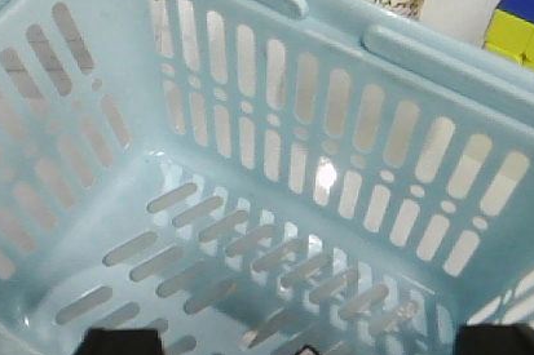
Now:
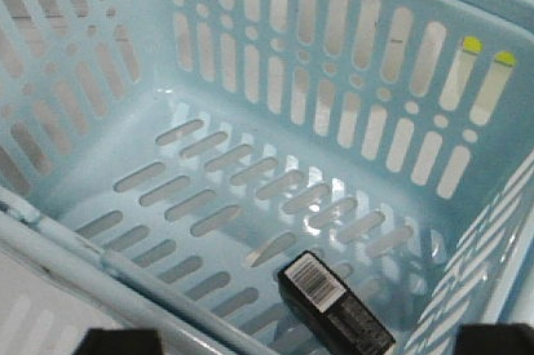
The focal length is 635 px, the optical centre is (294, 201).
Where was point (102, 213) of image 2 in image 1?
[91, 289]
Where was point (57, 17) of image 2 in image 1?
[37, 98]
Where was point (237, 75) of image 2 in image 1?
[232, 142]
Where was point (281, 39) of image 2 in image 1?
[277, 115]
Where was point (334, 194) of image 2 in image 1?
[335, 266]
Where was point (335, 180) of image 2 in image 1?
[336, 249]
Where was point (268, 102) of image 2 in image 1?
[265, 170]
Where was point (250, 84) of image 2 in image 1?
[245, 152]
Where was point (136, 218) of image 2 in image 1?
[126, 295]
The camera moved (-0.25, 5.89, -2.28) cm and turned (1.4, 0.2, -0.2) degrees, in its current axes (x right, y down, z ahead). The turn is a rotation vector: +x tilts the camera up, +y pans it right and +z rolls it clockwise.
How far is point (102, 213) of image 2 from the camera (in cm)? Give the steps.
Match in image 1: (91, 289)
Lens distortion: small
With the camera's turn undone = (91, 289) rotated by (-1.4, -0.2, 0.2) degrees = (87, 304)
Parallax in y = 304 - 213 = 91 px
Pixels from centre = 304 - 201 = 103 px
Depth = (focal length · move down - pixels from centre · move ahead) / parallax = (635 · 5.89 - 103 · (-2.28)) / 91 = (3740.15 - (-234.84)) / 91 = 3974.99 / 91 = 43.7 cm
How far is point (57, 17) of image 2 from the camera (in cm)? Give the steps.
Match in image 1: (37, 98)
Lens distortion: small
With the camera's turn undone = (37, 98) rotated by (-1.4, -0.2, 0.2) degrees = (36, 113)
Parallax in y = 113 - 17 = 96 px
Pixels from centre = 113 - 201 = -88 px
Depth = (focal length · move down - pixels from centre · move ahead) / parallax = (635 · 5.89 - (-88) · (-2.28)) / 96 = (3740.15 - 200.64) / 96 = 3539.51 / 96 = 36.9 cm
